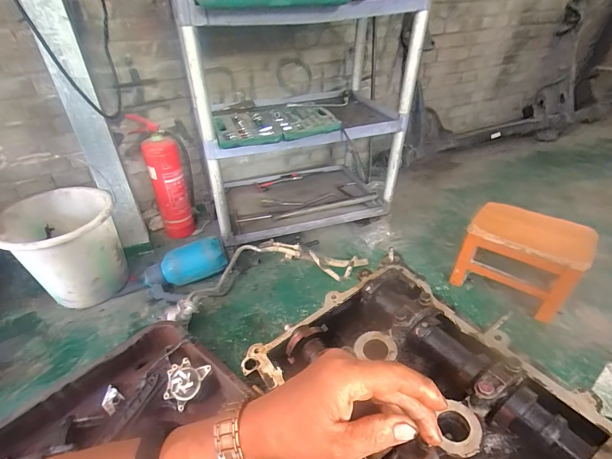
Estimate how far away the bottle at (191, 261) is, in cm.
112.3
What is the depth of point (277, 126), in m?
1.013
